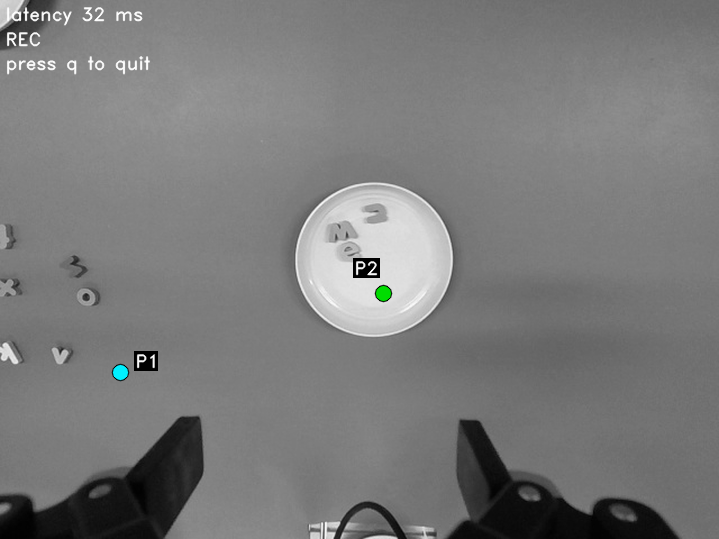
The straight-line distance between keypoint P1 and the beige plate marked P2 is 391mm.
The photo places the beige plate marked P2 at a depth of 578mm.
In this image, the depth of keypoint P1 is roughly 615mm.
